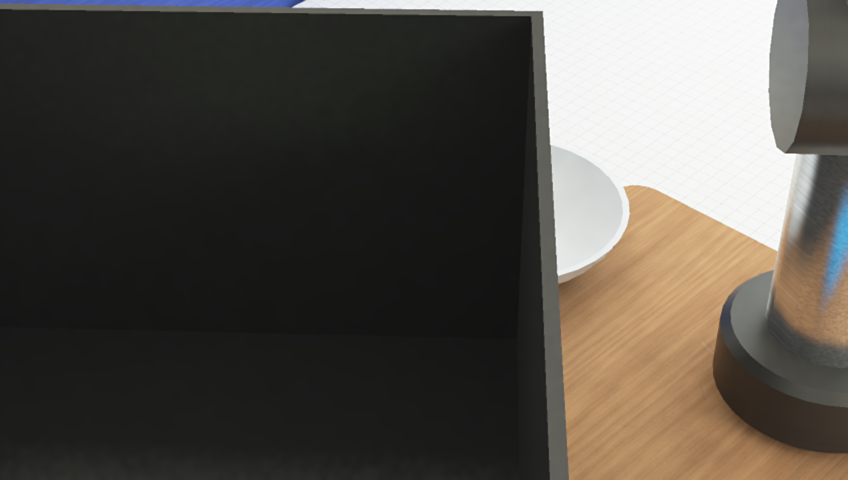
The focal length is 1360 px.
[request] Need depth of the spot at [158, 463] from the camera. Report lengths in cm. Don't use digits.
[reply] Fifty-seven centimetres.
[request] Depth reading at the spot at [97, 476], in cm? Don't use digits.
[reply] Fifty-six centimetres.
[request] Which is further off, the spot at [32, 0] or the spot at [153, 150]?
[reply] The spot at [32, 0].
[request] Give me the depth of the spot at [555, 147]. Report lengths in cm. Don't use digits.
[reply] Seventy-one centimetres.
[request] How far from the camera would you say the spot at [103, 1] is, in cm? Don't use digits.
[reply] Seventy-eight centimetres.
[request] distance camera the spot at [61, 372]
Report lengths in cm. Don't use digits.
[reply] Sixty-one centimetres.
[request] How much is the distance from the spot at [555, 147] to the spot at [61, 372], in cm? Don't use digits.
[reply] Twenty-seven centimetres.
[request] distance from the spot at [153, 150] to the spot at [97, 476], in cm? Don't use digits.
[reply] Fourteen centimetres.
